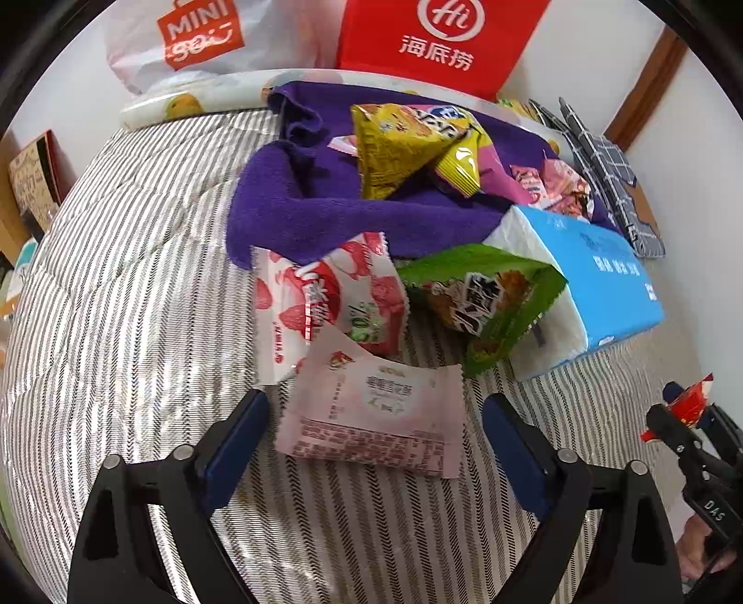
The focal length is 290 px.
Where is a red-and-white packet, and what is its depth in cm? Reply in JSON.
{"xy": [354, 290], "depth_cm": 12.1}
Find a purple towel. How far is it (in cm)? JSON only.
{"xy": [297, 204], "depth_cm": 12.1}
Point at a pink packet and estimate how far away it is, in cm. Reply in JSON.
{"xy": [354, 405], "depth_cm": 10.3}
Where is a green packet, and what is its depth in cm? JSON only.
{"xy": [486, 292], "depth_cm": 11.0}
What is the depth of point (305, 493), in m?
0.098
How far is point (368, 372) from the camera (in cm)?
11.0
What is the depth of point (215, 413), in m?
0.105
